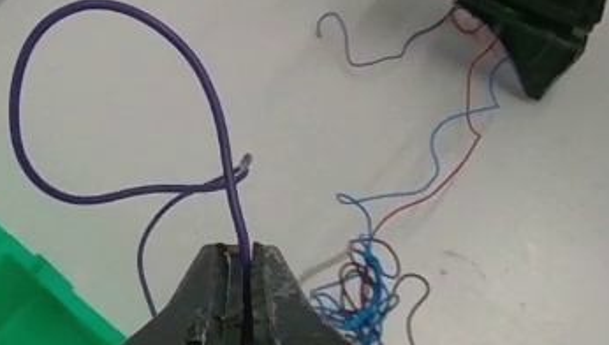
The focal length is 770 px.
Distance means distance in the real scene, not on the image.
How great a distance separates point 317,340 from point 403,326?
483 millimetres

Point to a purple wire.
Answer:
(101, 83)

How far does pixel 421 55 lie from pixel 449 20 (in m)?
0.044

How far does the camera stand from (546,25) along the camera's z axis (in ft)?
1.760

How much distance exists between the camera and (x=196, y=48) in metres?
0.668

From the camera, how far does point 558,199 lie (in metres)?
0.597

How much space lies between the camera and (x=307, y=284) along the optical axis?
577 mm

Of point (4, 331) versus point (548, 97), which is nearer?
point (4, 331)

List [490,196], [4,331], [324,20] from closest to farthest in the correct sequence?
1. [4,331]
2. [490,196]
3. [324,20]

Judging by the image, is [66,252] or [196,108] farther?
[196,108]

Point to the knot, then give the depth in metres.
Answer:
(374, 291), 0.573 metres

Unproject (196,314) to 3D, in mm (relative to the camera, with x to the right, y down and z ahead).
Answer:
(-15, 19, 101)

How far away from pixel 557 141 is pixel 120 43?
0.383m

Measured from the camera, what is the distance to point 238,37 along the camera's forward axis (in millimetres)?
671

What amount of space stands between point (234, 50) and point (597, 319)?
0.362 metres

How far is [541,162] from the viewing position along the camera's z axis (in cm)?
61.1

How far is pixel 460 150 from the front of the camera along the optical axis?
61.8 cm

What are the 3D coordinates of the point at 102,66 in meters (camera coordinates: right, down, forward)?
(-0.180, -0.094, 0.664)

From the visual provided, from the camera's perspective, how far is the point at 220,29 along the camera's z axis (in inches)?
26.59
